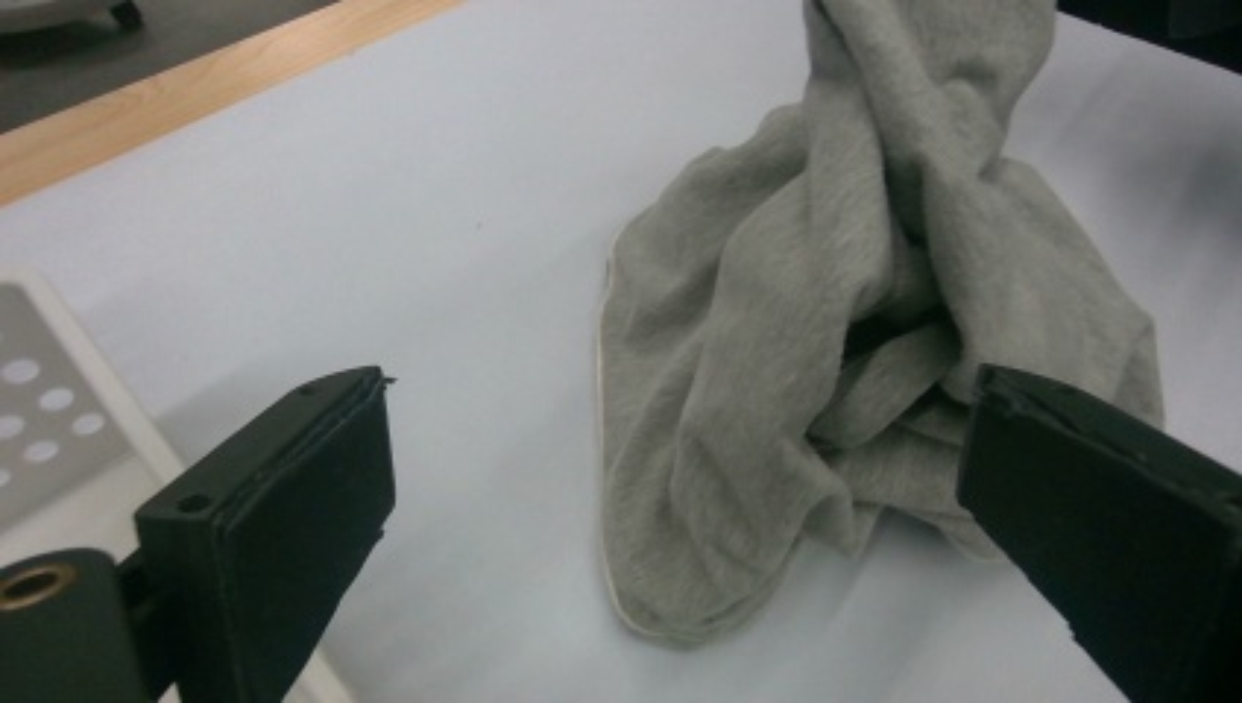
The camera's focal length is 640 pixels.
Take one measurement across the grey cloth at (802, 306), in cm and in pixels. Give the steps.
True size ≈ 17.2 cm
Opposite edges: (602, 364), (1078, 228)
Apparent size = √((1078 − 602)² + (364 − 228)²) = 495 px
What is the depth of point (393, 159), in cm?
34.1
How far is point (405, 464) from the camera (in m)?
0.242
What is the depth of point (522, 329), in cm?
28.0
